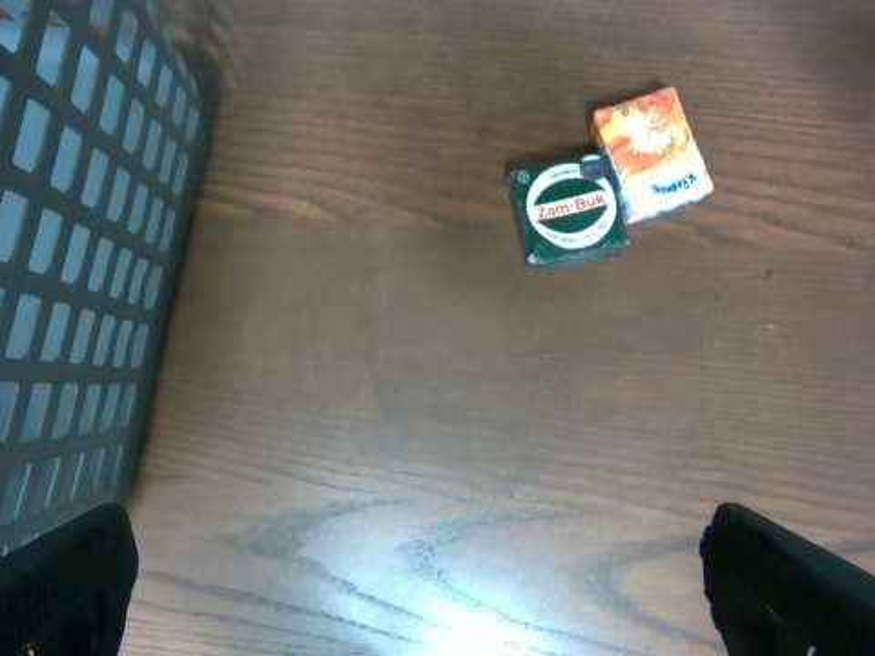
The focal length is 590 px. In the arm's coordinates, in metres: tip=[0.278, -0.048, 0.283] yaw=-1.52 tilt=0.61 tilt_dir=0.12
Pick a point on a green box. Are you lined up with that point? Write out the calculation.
Green box: at (564, 192)
Spot straight below the gripper: (431, 447)
Error right in the picture ≈ 0.082 m
Error up in the picture ≈ 0.160 m
Picture right, in the arm's axes = (cos(yaw), sin(yaw)) = (cos(-1.52), sin(-1.52)) = (0.051, -0.999)
Picture up, in the arm's axes = (-sin(yaw), cos(yaw)) = (0.999, 0.051)
Move = error right × picture right + error up × picture up = 0.082 × (0.051, -0.999) + 0.160 × (0.999, 0.051) = (0.164, -0.074) m
Goal = tip + move = (0.278, -0.048) + (0.164, -0.074) = (0.442, -0.122) m
Distance to move = √(0.164² + (-0.074)²) = 0.180 m
Lined up (within 0.02 m)? 0.180 ≥ 0.02, so no
